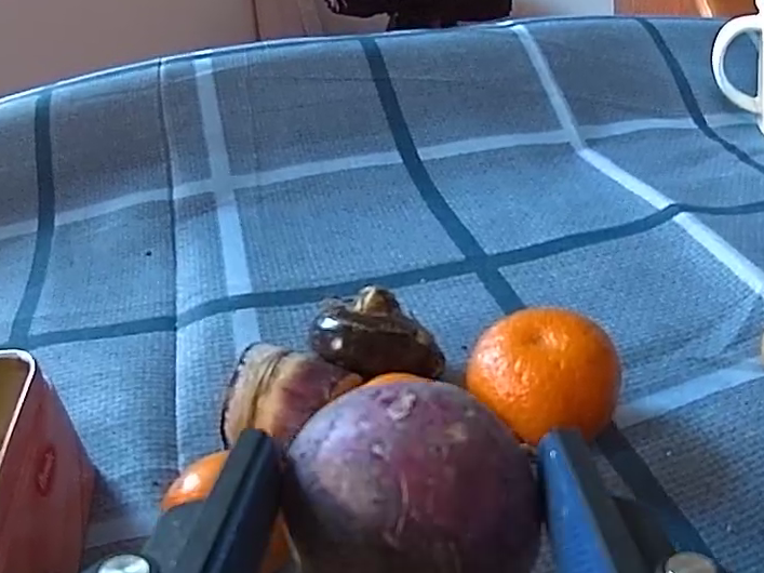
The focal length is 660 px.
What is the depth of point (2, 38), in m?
1.172
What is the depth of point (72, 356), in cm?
24.4
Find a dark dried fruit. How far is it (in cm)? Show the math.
Pixel: (363, 335)
Opposite edges: (321, 309), (444, 364)
Apparent span = √((444 - 321)² + (364 - 309)²) = 135 px
Real span ≈ 4.4 cm
Depth = focal length × real span / apparent span = 660 × 4.4 / 135 = 21.5 cm
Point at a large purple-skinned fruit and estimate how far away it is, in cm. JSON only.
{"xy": [412, 495], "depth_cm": 10.2}
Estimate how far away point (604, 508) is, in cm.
9.2
